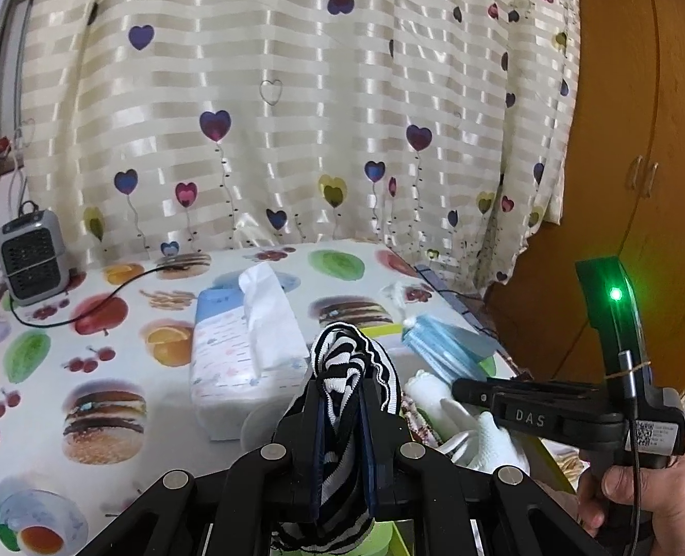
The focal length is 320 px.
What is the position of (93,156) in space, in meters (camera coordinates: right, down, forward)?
(-0.435, -0.228, 0.403)

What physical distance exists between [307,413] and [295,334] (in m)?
0.131

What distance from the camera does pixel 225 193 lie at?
593 millimetres

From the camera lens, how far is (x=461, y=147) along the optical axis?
2.394ft

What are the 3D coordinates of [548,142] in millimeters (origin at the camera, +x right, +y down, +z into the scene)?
(574, -395, 699)

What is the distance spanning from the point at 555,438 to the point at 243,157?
0.628 m

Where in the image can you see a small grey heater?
(31, 259)

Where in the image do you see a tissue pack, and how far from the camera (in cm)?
(246, 354), 21.4 cm

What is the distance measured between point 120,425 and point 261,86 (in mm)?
550

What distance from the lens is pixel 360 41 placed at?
1.606 feet

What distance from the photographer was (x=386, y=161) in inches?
25.47

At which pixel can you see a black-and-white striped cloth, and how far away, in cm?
(349, 363), 11.4 cm

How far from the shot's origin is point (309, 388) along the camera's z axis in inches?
4.10

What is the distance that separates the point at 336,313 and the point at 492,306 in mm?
875

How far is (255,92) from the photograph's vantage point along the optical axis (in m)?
0.490

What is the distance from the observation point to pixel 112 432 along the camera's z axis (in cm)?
19.6

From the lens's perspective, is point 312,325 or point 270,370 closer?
point 270,370

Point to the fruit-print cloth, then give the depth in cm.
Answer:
(81, 368), 24.4 cm

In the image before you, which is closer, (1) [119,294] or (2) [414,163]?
(1) [119,294]

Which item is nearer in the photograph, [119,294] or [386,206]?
[119,294]

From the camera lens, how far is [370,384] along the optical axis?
107mm
